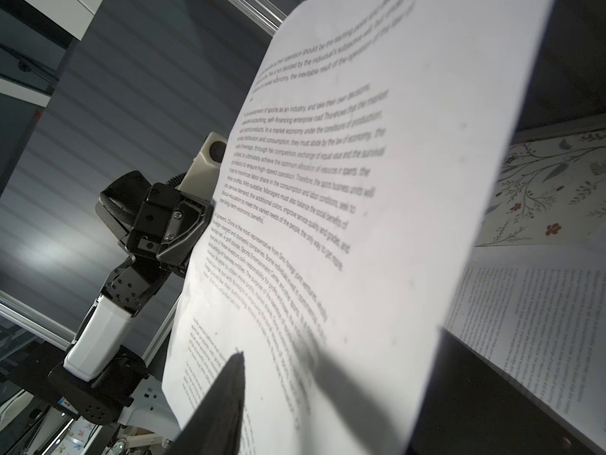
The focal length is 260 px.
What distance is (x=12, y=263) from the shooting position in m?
0.69

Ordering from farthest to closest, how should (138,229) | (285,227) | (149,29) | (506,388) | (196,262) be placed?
(149,29), (506,388), (138,229), (196,262), (285,227)

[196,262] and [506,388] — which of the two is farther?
[506,388]

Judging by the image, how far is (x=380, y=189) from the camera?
6.8 cm

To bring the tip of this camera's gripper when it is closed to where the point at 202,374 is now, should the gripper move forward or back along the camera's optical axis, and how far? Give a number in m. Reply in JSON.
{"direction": "forward", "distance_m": 0.068}

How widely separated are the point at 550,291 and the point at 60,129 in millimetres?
1025

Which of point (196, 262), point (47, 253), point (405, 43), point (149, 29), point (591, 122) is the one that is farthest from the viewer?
point (47, 253)

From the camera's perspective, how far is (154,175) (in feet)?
2.25

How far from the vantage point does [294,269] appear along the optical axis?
0.11 meters

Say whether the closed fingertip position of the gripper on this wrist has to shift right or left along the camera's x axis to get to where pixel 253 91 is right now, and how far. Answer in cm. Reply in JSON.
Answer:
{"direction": "left", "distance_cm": 2.9}

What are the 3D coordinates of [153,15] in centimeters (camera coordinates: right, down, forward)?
(-37.9, -50.3, 61.9)

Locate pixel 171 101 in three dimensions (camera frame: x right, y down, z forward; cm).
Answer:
(-35.2, -31.5, 65.9)

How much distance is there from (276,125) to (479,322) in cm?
37.2

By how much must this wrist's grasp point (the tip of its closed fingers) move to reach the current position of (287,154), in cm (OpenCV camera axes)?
(-0.3, -8.2, 2.9)

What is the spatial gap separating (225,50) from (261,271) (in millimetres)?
719

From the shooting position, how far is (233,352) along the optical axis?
0.462 feet

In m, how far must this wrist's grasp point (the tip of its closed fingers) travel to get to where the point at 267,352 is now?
0.03

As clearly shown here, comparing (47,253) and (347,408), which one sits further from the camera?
(47,253)

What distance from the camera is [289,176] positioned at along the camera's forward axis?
0.12m

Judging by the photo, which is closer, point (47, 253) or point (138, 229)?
point (138, 229)

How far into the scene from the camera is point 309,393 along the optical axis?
0.09m

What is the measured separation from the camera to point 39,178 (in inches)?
25.71

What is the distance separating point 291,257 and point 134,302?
0.33 metres

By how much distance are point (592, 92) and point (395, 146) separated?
516 mm

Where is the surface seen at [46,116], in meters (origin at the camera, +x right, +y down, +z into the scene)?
(-0.667, -0.269, 0.628)

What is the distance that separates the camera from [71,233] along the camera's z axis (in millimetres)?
689

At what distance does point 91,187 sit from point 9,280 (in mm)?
354
